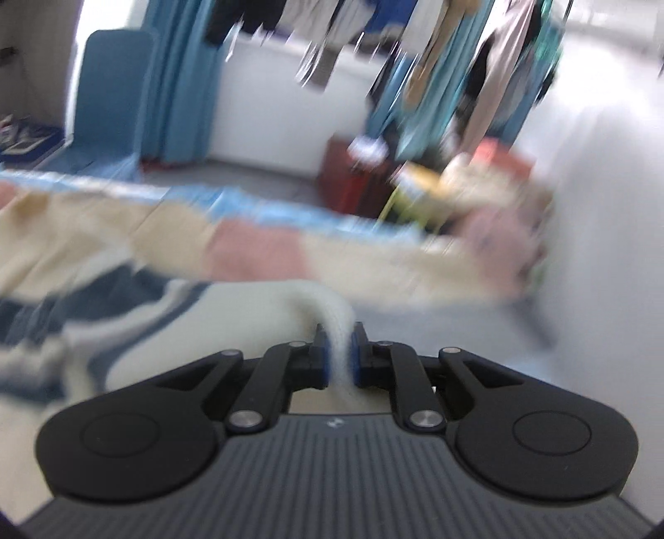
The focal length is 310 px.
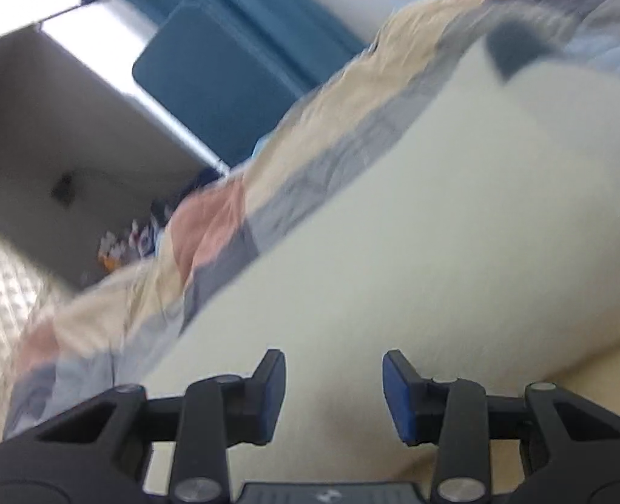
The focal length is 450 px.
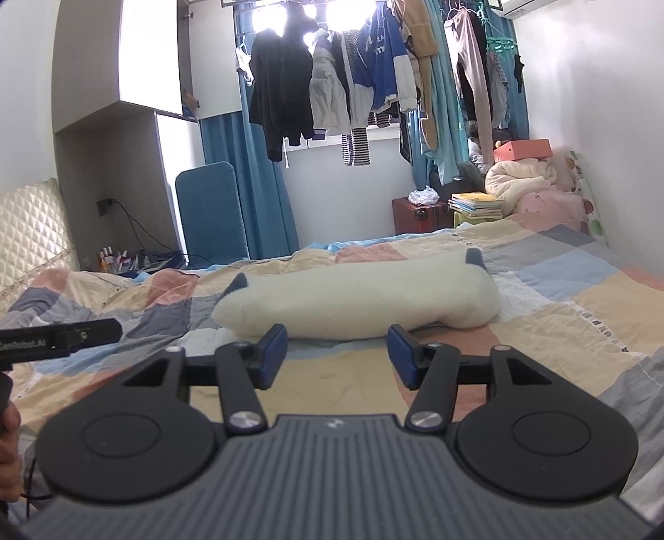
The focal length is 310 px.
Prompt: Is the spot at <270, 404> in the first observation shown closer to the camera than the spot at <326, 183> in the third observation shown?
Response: yes

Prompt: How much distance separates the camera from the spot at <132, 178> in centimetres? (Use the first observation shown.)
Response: about 98 cm

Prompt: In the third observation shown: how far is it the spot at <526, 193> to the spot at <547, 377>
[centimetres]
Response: about 191 cm

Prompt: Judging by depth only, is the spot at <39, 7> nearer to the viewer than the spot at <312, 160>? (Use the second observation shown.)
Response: no

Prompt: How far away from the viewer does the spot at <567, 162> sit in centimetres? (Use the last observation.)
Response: about 160 cm

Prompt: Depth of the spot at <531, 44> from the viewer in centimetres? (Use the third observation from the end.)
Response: about 97 cm

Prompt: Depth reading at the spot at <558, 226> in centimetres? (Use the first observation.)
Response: about 149 cm

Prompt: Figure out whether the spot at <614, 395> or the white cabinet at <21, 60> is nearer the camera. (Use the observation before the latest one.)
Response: the spot at <614, 395>

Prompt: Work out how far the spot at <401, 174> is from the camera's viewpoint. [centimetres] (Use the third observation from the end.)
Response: about 155 cm

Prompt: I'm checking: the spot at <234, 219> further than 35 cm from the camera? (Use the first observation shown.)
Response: yes

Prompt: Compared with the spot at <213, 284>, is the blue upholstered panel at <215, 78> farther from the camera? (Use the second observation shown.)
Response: yes

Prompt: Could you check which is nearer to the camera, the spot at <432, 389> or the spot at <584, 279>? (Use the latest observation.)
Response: the spot at <432, 389>

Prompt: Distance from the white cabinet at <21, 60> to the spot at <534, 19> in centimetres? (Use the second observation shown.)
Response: about 154 cm

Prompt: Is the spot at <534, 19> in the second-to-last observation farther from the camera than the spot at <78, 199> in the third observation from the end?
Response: no

